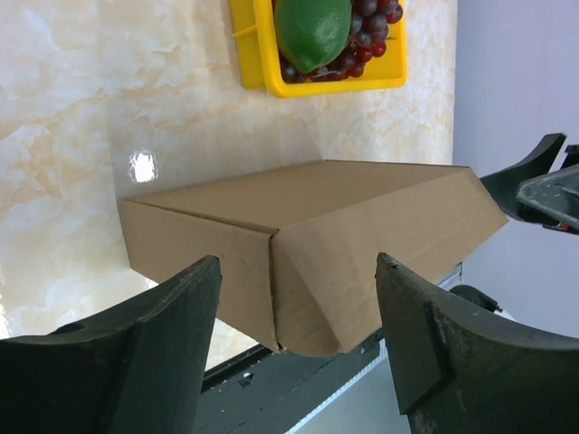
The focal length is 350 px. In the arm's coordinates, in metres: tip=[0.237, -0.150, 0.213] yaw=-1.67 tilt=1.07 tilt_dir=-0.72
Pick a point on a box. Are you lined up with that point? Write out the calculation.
Box: pixel (296, 234)
Spot straight below the gripper: (282, 260)
Error right in the picture ≈ 0.006 m
Error up in the picture ≈ 0.012 m
Picture right, in the arm's axes = (cos(yaw), sin(yaw)) = (cos(-1.67), sin(-1.67)) = (-0.099, -0.995)
Picture up, in the arm's axes = (-sin(yaw), cos(yaw)) = (0.995, -0.099)
Move = error right × picture right + error up × picture up = 0.006 × (-0.099, -0.995) + 0.012 × (0.995, -0.099) = (0.011, -0.007) m
Target = tip + move = (0.237, -0.150) + (0.011, -0.007) = (0.248, -0.157) m
Length of the move = √(0.011² + (-0.007)²) = 0.013 m
Lined up (within 0.02 m)? 0.013 < 0.02, so yes
